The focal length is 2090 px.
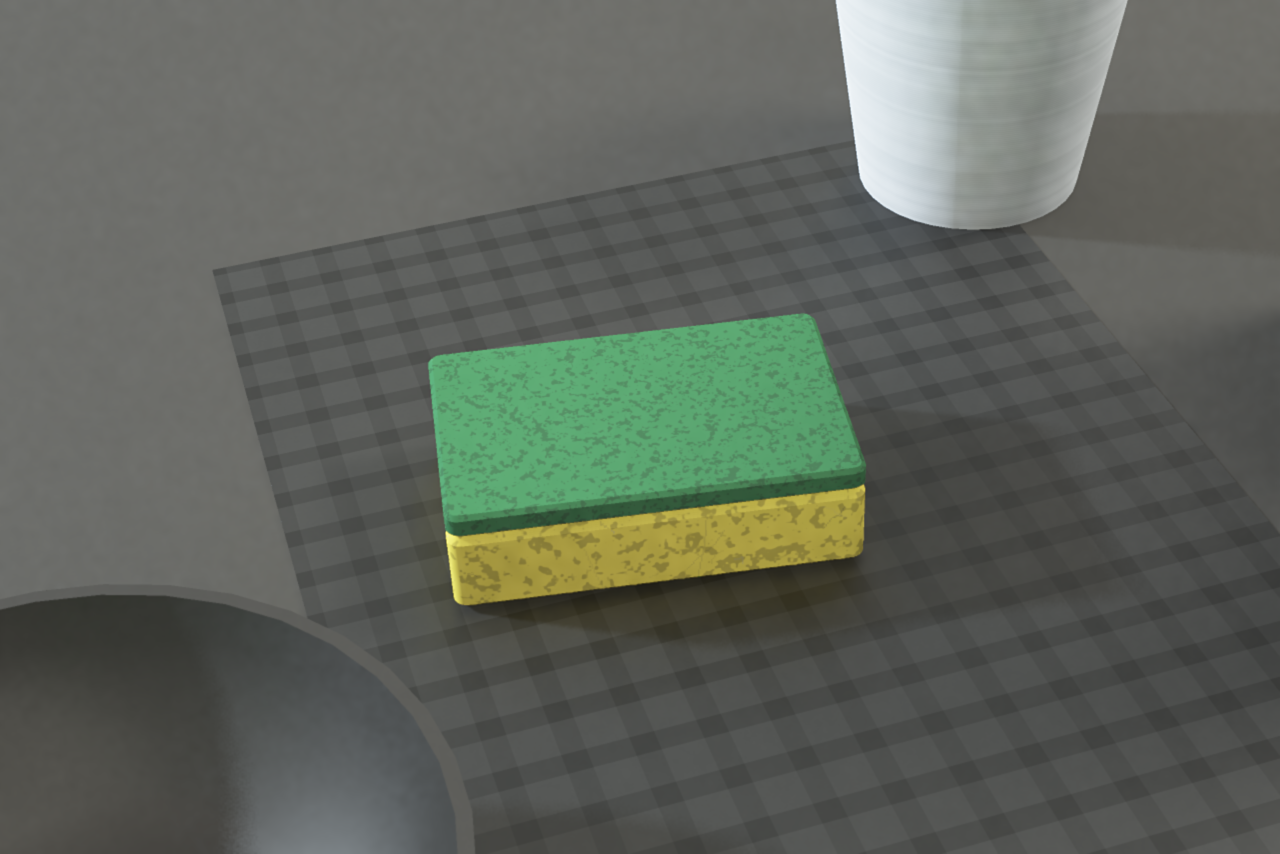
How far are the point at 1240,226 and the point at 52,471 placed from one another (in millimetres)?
319

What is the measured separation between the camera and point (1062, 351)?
529 millimetres

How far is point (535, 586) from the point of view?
1.514ft

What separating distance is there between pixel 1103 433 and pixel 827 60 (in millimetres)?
194

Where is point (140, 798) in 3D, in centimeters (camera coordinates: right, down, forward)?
(-9.8, 7.3, 41.1)

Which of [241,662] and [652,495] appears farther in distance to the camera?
[652,495]

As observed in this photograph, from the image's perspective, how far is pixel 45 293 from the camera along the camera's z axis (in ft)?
1.86

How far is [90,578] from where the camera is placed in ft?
1.56

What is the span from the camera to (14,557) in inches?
19.04

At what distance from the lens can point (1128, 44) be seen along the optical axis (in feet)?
2.13

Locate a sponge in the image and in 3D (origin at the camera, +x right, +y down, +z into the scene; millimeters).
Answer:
(644, 458), at (1, 7, 459)

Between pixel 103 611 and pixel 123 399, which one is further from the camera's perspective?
pixel 123 399

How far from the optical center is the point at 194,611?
408mm

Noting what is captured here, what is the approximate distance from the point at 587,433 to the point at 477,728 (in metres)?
0.07

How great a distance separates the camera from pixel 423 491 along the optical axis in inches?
19.52

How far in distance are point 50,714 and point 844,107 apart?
0.32 metres

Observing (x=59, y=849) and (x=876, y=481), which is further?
(x=876, y=481)

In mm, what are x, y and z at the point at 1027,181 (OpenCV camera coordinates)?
(104, -66, 563)
